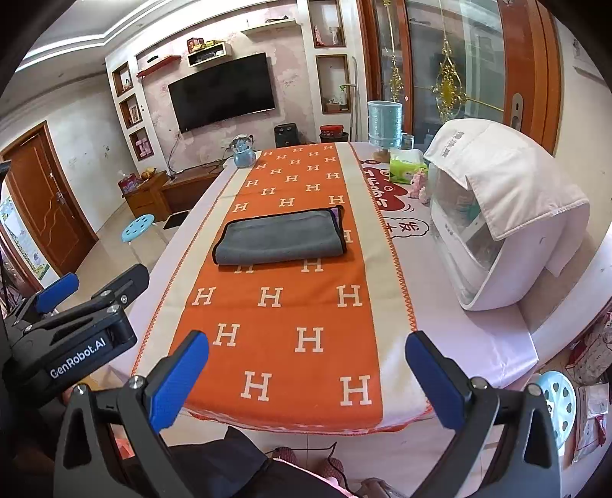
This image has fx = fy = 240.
The camera is separated from the point at (305, 294) by 17.1 inches.
The camera is separated from the point at (285, 195) by 28.5 inches.
The camera is separated from the point at (472, 168) by 9.9 inches.
